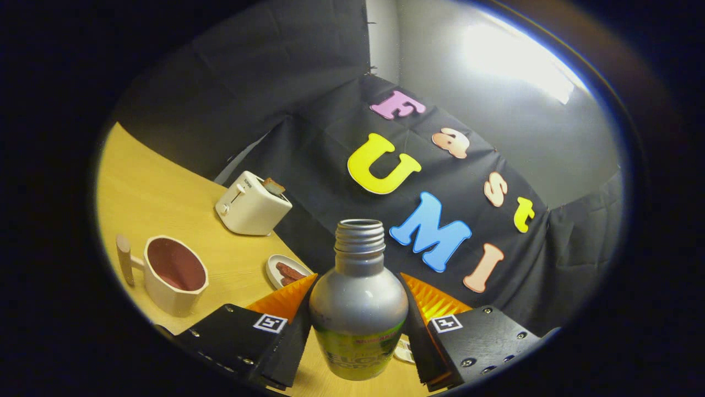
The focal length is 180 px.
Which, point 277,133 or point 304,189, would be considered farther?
point 277,133

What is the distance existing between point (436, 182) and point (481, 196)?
28.0cm

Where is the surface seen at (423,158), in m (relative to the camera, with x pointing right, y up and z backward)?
(0.343, 0.278, -0.856)

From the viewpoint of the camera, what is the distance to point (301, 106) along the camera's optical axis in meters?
1.00

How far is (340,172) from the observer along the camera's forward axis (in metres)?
0.83

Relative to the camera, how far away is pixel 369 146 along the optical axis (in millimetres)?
879

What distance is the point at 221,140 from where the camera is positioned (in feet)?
2.49

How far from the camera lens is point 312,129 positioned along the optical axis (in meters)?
0.93

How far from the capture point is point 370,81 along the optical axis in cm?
109.4

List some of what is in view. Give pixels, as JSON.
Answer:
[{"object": "counter", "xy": [160, 193]}]

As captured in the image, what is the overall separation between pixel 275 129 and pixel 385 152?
708mm

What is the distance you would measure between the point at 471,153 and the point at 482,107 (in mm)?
1060

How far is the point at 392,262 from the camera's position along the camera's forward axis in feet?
2.31

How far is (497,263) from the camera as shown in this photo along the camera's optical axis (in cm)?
68.1

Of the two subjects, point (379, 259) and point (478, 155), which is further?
point (478, 155)

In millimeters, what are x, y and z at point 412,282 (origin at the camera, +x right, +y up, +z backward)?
(42, -66, -120)

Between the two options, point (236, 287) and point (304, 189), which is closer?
point (236, 287)

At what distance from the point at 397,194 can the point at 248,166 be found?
84.3cm
